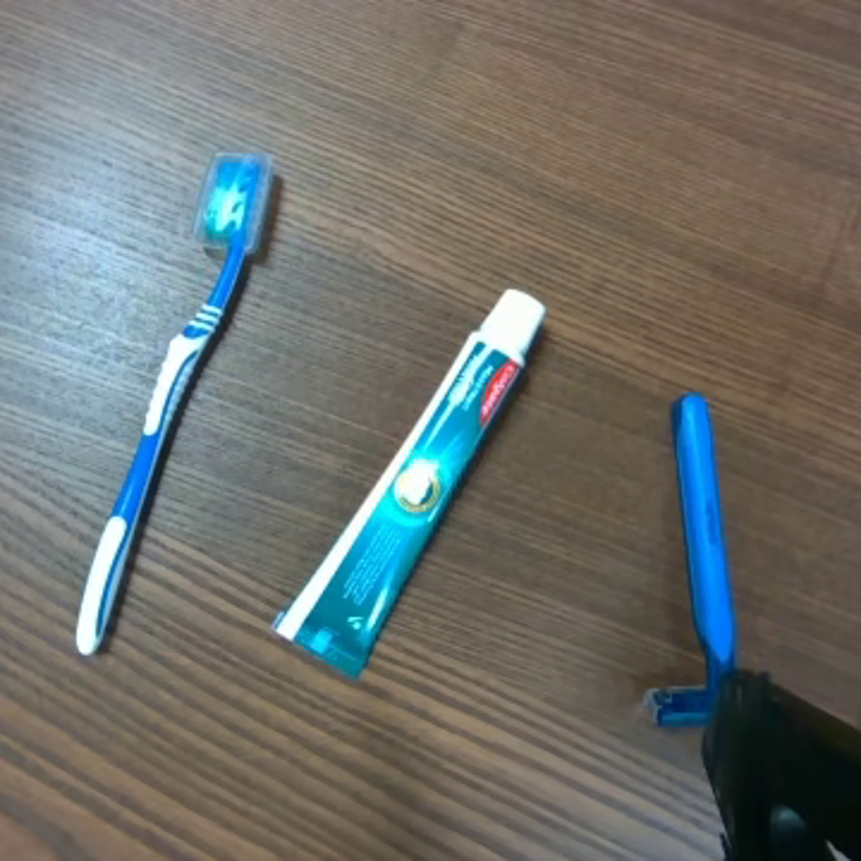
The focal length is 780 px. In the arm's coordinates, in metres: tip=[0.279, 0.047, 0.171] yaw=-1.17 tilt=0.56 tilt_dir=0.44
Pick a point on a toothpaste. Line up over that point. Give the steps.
Toothpaste: pixel (328, 623)
Spot straight below the gripper: (344, 583)
Error right in the image ≈ -0.006 m
Error up in the image ≈ -0.014 m
Image right, in the arm's axes = (cos(yaw), sin(yaw)) = (cos(-1.17), sin(-1.17)) = (0.390, -0.921)
Image up, in the arm's axes = (-sin(yaw), cos(yaw)) = (0.921, 0.390)
Move = error right × image right + error up × image up = -0.006 × (0.390, -0.921) + (-0.014) × (0.921, 0.390) = (-0.015, 0.000) m
Goal = tip + move = (0.279, 0.047) + (-0.015, 0.000) = (0.264, 0.047) m
Length of the move = √((-0.015)² + 0.000²) = 0.015 m
Lined up before the move (within 0.02 m)? 0.015 < 0.02, so yes
